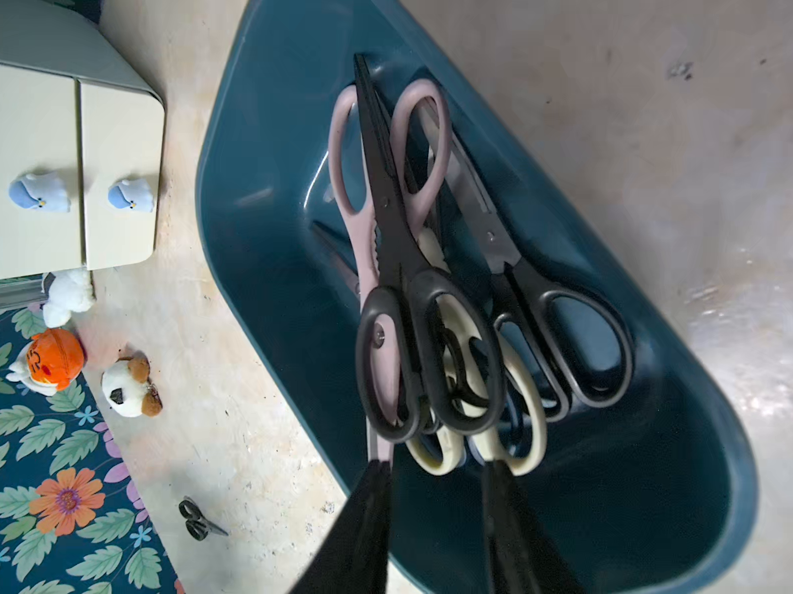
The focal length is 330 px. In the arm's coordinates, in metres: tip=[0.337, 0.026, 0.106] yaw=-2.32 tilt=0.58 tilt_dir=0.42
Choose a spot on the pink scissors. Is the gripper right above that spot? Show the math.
Pink scissors: at (421, 90)
Where the gripper would land: (488, 403)
Offset right in the picture: about -0.054 m
Offset up in the picture: about 0.119 m
Picture right, in the arm's axes = (cos(yaw), sin(yaw)) = (cos(-2.32), sin(-2.32)) = (-0.681, -0.732)
Picture up, in the arm's axes = (-sin(yaw), cos(yaw)) = (0.732, -0.681)
Move = offset right * picture right + offset up * picture up = -0.054 * (-0.681, -0.732) + 0.119 * (0.732, -0.681) = (0.124, -0.042) m
Target = tip + move = (0.337, 0.026) + (0.124, -0.042) = (0.461, -0.016) m
Distance to move = sqrt(0.124^2 + (-0.042)^2) = 0.131 m
Lined up (within 0.02 m)? 0.131 >= 0.02, so no
